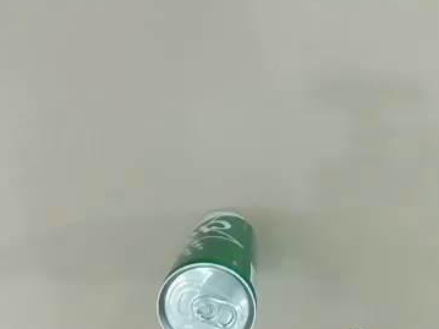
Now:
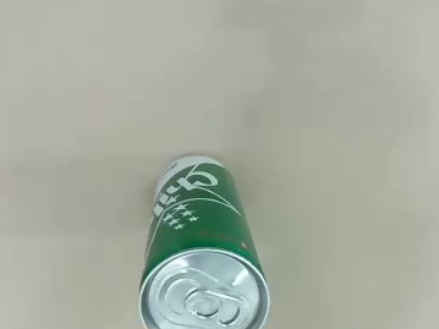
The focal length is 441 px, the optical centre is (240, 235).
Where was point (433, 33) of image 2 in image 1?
[412, 84]
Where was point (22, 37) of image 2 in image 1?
[77, 125]
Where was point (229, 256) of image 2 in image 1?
[220, 269]
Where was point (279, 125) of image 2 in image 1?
[287, 181]
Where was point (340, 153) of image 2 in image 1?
[344, 200]
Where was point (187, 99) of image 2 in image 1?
[210, 166]
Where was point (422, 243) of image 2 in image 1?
[434, 275]
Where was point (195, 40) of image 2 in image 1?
[211, 119]
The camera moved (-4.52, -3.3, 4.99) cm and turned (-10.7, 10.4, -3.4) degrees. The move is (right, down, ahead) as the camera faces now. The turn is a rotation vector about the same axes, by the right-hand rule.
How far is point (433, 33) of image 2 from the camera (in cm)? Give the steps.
Match in image 1: (412, 84)
Lens distortion: too large to triangulate
Estimated depth ~ 26.2 cm
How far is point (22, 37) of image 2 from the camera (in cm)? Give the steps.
Match in image 1: (77, 125)
Lens distortion: too large to triangulate
Estimated depth ~ 23.3 cm
